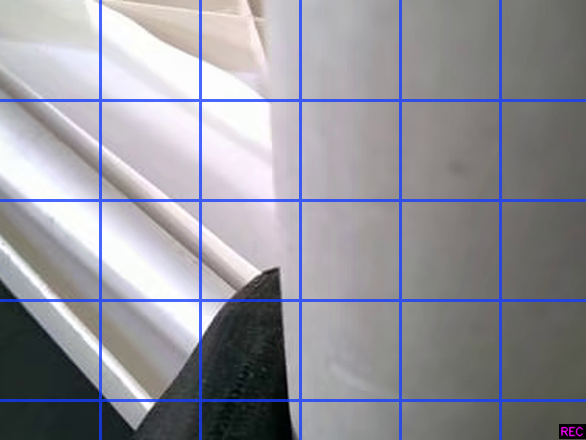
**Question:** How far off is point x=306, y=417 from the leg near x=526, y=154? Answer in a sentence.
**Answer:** They're about 0.033 m apart.

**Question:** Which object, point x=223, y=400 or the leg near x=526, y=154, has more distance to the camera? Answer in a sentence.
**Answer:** Point x=223, y=400 is the farther one.

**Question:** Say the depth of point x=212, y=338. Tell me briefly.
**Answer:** Roughly 0.074 m from the viewpoint.

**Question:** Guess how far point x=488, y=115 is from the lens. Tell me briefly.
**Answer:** About 0.044 m.

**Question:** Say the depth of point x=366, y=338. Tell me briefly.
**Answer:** 0.053 m.

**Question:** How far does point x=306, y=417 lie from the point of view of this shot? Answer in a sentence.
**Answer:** The camera is 0.061 m from point x=306, y=417.

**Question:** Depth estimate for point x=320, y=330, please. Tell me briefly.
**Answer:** Depth: 0.055 m.

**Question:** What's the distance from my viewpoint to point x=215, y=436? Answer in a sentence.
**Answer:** That's 0.062 m.

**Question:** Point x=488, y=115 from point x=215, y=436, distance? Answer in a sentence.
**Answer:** I'd say 0.040 m.

